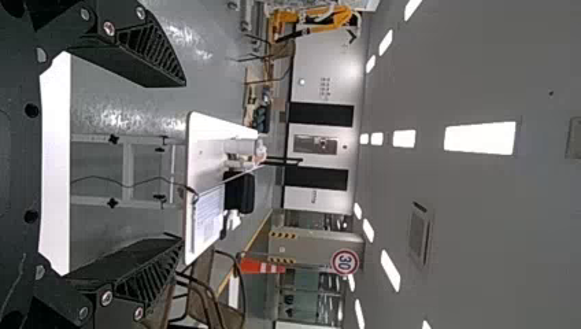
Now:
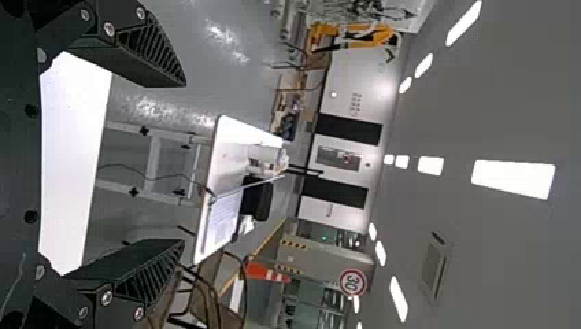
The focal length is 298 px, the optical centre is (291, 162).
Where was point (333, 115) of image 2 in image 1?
[304, 103]
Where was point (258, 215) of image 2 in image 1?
[243, 209]
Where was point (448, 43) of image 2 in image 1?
[406, 17]
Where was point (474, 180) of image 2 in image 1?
[446, 146]
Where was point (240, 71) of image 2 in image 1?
[205, 69]
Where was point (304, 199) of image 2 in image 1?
[288, 189]
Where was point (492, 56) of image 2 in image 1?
[448, 26]
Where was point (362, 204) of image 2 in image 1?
[344, 186]
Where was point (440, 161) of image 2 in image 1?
[412, 133]
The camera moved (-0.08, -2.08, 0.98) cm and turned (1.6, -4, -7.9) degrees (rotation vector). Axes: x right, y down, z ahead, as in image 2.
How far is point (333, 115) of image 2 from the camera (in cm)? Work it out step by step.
Match in image 1: (304, 103)
Lens distortion: small
With the camera's turn undone = (304, 103) rotated by (-1.6, 4, 7.9) degrees = (332, 115)
Shift in x = 332 - 333 = -1 px, too small to triangulate
Depth: about 837.8 cm
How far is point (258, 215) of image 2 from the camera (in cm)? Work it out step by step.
Match in image 1: (243, 209)
Lens distortion: small
With the camera's turn undone = (243, 209) rotated by (-1.6, 4, 7.9) degrees = (257, 211)
Shift in y = 211 - 215 = -4 px, too small to triangulate
Depth: about 149.1 cm
